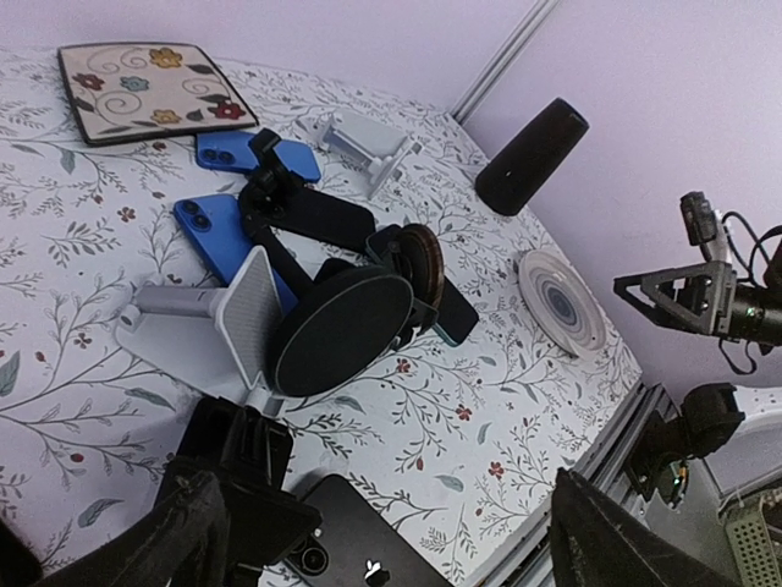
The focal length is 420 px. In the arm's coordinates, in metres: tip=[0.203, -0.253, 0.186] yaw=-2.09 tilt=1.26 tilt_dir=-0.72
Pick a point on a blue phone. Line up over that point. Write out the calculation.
Blue phone: pixel (210, 220)
Spot straight below the gripper: (264, 539)
Error right in the picture ≈ -0.078 m
Error up in the picture ≈ 0.243 m
Picture right, in the arm's axes = (cos(yaw), sin(yaw)) = (cos(-2.09), sin(-2.09)) = (-0.496, -0.868)
Picture up, in the arm's axes = (-sin(yaw), cos(yaw)) = (0.868, -0.496)
Move = error right × picture right + error up × picture up = -0.078 × (-0.496, -0.868) + 0.243 × (0.868, -0.496) = (0.250, -0.053) m
Target = tip + move = (0.203, -0.253) + (0.250, -0.053) = (0.453, -0.306) m
Length of the move = √(0.250² + (-0.053)²) = 0.256 m
Already lined up (within 0.02 m)? 0.256 ≥ 0.02, so no
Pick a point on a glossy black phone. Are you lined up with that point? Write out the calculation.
Glossy black phone: pixel (457, 318)
Spot straight below the gripper: (264, 539)
Error right in the picture ≈ 0.188 m
Error up in the picture ≈ 0.254 m
Picture right, in the arm's axes = (cos(yaw), sin(yaw)) = (cos(-2.09), sin(-2.09)) = (-0.496, -0.868)
Picture up, in the arm's axes = (-sin(yaw), cos(yaw)) = (0.868, -0.496)
Move = error right × picture right + error up × picture up = 0.188 × (-0.496, -0.868) + 0.254 × (0.868, -0.496) = (0.127, -0.289) m
Target = tip + move = (0.203, -0.253) + (0.127, -0.289) = (0.330, -0.542) m
Length of the move = √(0.127² + (-0.289)²) = 0.316 m
Lined up (within 0.02 m)? 0.316 ≥ 0.02, so no
